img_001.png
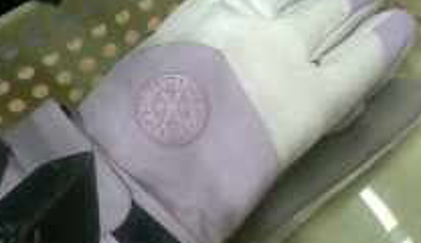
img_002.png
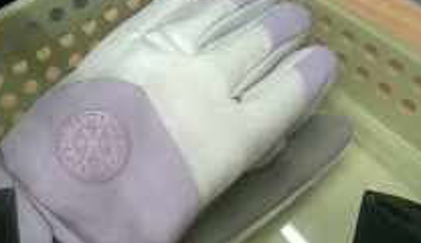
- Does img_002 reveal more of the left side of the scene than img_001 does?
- no
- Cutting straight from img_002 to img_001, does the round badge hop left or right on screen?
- right
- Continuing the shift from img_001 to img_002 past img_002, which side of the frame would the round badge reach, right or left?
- left
